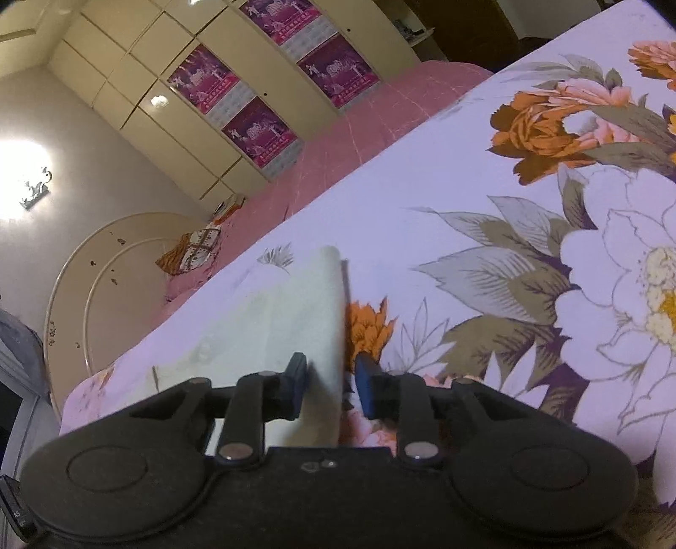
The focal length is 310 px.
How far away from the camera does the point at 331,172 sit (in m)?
1.12

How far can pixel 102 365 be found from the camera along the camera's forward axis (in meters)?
1.15

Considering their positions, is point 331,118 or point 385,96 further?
point 331,118

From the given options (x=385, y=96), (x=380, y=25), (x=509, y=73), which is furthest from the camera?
(x=380, y=25)

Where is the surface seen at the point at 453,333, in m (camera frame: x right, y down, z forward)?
(0.055, 0.020, 0.133)

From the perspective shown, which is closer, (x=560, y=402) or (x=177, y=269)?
(x=560, y=402)

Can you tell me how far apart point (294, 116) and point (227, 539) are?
245.0 cm

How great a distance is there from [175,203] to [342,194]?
2.34 meters

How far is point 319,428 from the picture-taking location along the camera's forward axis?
0.419 ft

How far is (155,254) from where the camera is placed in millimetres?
1747

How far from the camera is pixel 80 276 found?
1239 millimetres

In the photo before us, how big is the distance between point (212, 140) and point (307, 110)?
77.1 centimetres

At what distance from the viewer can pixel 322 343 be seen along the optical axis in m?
0.16

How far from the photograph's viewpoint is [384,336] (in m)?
0.16

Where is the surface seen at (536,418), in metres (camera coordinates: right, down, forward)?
(0.051, 0.032, 0.061)

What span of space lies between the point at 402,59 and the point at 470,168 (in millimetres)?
2325

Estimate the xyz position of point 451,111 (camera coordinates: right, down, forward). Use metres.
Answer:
(0.114, -0.166, 0.245)

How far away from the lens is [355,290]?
193 mm

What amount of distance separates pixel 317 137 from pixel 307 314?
1698 millimetres

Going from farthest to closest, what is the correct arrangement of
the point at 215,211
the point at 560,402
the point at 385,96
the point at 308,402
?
1. the point at 215,211
2. the point at 385,96
3. the point at 308,402
4. the point at 560,402

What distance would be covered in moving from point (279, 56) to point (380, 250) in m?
2.29

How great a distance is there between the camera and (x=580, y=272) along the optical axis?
10.1 cm

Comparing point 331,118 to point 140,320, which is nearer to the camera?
point 140,320
